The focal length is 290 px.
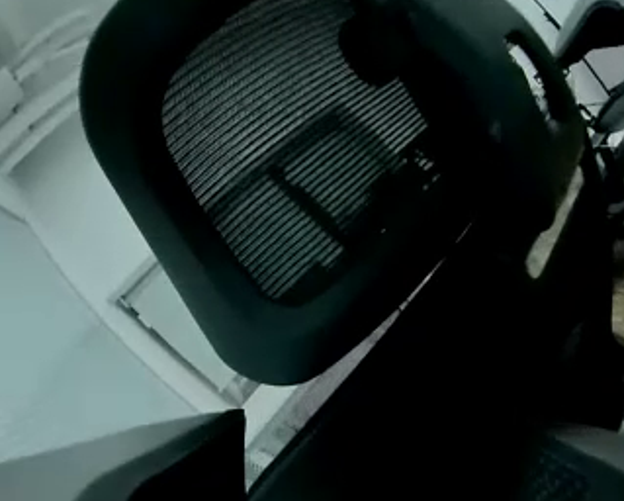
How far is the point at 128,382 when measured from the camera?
1.13m

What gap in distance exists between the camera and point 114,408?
893 mm

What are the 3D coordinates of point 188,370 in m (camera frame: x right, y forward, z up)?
(-0.837, 1.857, -0.782)

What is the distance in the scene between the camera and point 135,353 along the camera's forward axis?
56.52 inches

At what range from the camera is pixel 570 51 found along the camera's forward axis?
0.577ft

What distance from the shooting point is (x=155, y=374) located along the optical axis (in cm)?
142.3

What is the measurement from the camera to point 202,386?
1844mm

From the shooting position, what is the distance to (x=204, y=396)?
168.8 cm

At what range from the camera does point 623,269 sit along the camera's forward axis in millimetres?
961

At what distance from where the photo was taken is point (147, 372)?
1371 mm
